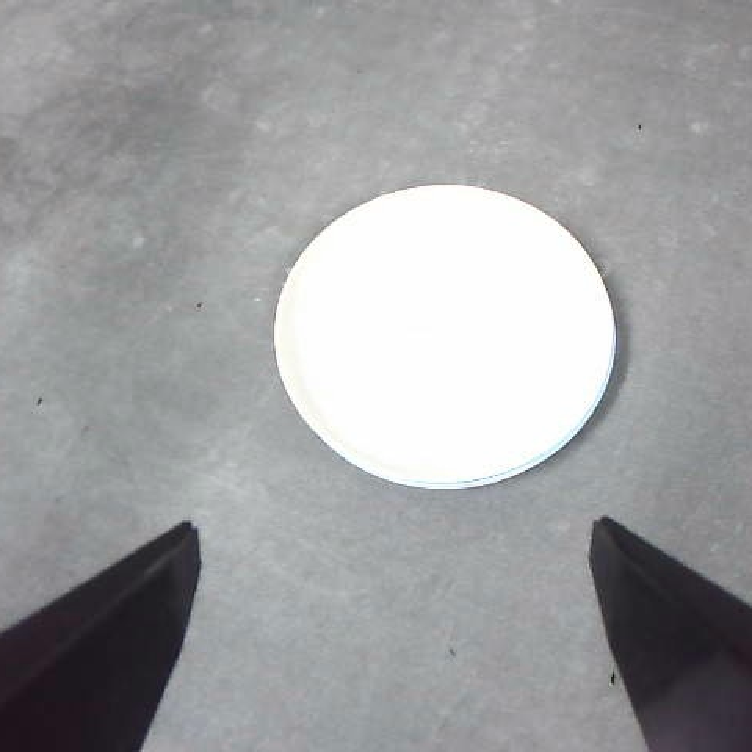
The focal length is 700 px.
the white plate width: 20 cm
